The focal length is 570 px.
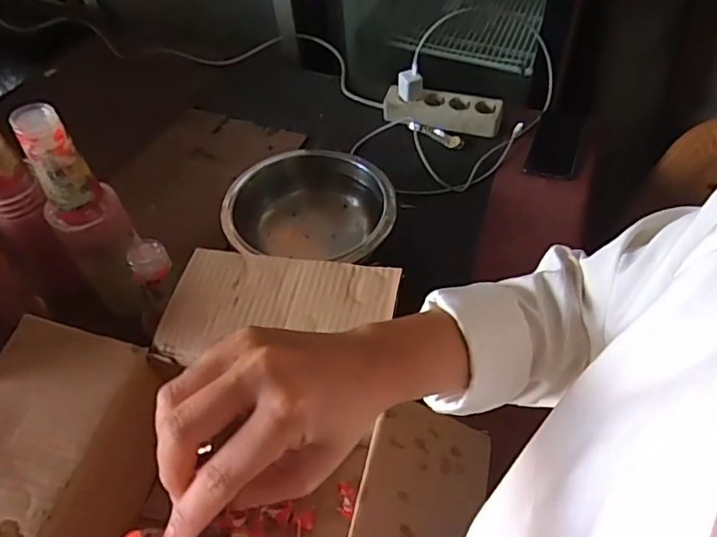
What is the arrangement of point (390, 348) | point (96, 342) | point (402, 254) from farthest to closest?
1. point (402, 254)
2. point (96, 342)
3. point (390, 348)

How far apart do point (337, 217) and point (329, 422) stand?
580mm

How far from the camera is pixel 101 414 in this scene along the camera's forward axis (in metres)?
0.53

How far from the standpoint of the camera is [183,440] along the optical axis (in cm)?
22.9

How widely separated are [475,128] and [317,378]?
789 mm

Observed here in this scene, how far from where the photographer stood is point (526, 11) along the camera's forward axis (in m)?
1.32

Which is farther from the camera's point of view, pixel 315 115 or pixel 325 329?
pixel 315 115

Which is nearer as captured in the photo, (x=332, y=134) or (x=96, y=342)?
(x=96, y=342)

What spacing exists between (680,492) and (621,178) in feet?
4.73

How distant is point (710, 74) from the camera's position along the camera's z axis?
138.0cm

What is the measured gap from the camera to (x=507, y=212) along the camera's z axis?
0.86 meters

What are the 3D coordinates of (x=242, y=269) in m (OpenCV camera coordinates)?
(-0.119, 0.001, 0.594)

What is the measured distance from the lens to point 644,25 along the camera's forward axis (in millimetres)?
1216

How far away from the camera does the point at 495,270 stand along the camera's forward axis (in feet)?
2.80

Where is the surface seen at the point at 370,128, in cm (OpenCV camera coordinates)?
(2.1, -24.4, 97.9)

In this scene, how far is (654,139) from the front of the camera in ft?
4.77

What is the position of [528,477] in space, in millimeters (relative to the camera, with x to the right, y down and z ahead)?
(96, 118, 317)

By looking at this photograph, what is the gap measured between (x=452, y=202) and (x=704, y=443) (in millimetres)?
657

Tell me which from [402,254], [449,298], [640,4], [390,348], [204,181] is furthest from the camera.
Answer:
[640,4]

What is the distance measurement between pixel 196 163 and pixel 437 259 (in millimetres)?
435

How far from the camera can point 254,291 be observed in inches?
22.90

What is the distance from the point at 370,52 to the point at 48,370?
910 millimetres

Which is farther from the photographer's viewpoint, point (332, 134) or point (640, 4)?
point (640, 4)
